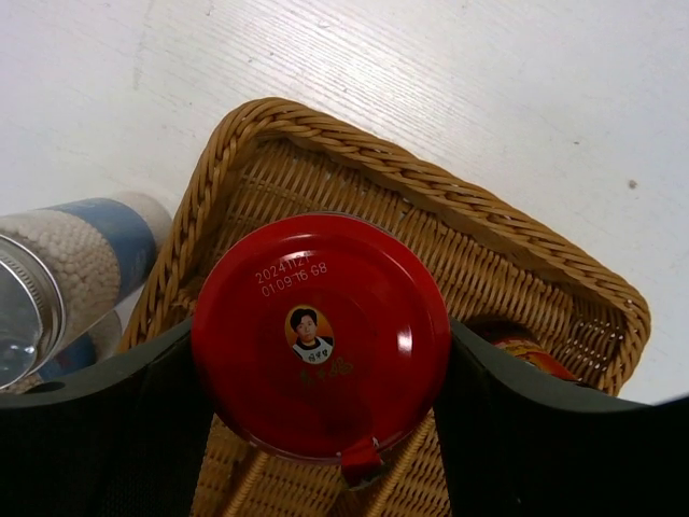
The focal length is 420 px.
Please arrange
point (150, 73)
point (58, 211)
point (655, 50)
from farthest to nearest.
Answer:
point (655, 50), point (150, 73), point (58, 211)

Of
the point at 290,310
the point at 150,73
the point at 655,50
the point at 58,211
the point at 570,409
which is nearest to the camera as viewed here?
the point at 570,409

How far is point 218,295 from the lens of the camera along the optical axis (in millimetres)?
103

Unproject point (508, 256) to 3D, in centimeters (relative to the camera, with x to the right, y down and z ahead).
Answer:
(11.4, -0.6, 29.4)

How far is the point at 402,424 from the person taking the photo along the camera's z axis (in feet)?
0.346

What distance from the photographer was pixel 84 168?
266mm

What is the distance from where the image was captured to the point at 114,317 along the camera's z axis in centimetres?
28.0

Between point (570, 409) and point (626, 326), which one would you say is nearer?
point (570, 409)

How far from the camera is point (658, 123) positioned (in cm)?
29.6

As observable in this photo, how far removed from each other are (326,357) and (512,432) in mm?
47

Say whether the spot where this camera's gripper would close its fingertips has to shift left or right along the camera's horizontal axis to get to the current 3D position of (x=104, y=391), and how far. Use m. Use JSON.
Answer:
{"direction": "left", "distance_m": 0.035}

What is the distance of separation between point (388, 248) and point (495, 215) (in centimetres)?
16.0

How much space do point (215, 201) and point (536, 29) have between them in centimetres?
23.3

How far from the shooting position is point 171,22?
25.1 cm

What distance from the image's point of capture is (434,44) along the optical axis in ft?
0.881

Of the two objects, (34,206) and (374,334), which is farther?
(34,206)

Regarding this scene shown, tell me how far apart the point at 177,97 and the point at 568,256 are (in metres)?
0.258

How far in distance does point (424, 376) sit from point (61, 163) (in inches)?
10.65

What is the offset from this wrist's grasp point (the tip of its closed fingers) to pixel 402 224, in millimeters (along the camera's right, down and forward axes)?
(45, -44, 138)

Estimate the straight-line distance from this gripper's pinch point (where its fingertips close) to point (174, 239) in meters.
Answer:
0.115

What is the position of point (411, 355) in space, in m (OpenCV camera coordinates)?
(0.016, 0.022, 0.103)

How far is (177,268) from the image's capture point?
228 mm

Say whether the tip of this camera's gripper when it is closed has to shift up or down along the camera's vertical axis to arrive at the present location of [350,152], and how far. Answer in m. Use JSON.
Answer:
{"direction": "up", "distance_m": 0.076}

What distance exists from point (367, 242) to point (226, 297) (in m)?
0.037

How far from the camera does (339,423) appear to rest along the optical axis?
105mm

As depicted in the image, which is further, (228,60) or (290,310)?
(228,60)

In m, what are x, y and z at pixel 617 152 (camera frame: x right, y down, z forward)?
(0.195, -0.080, 0.298)
